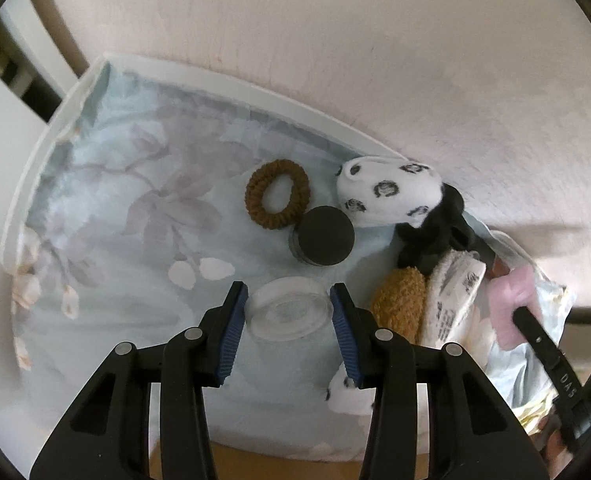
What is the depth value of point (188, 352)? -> Roughly 6.6 cm from the viewpoint.
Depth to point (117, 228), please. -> Roughly 14.2 cm.
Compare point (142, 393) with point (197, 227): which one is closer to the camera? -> The closer one is point (142, 393).
